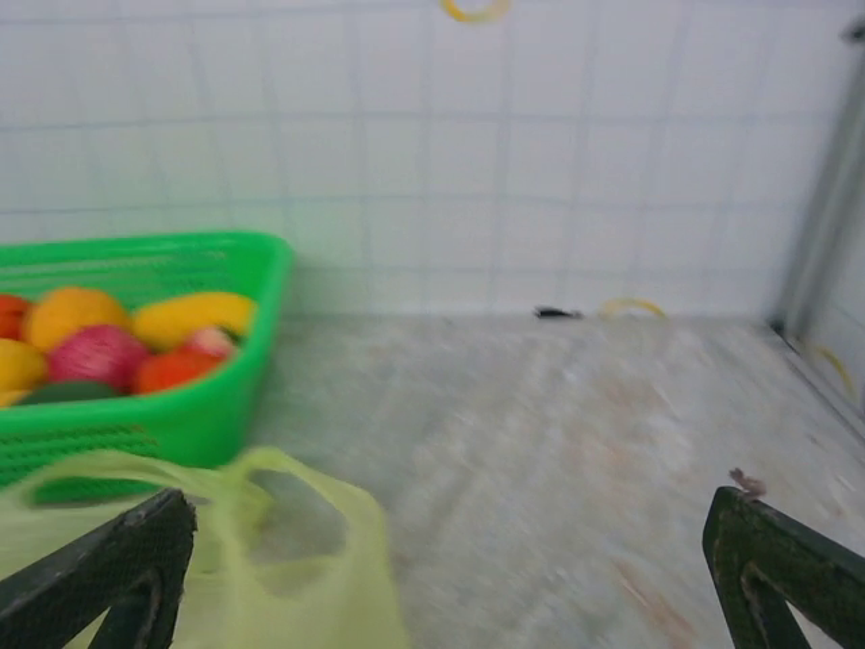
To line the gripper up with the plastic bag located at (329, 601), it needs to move 4.9cm left.
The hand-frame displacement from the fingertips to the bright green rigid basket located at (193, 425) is 14.7cm left, 11.5cm down and 18.0cm forward.
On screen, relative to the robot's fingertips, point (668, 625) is lower.
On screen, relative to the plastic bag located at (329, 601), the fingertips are higher.
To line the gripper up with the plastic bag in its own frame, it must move 12.8cm down.
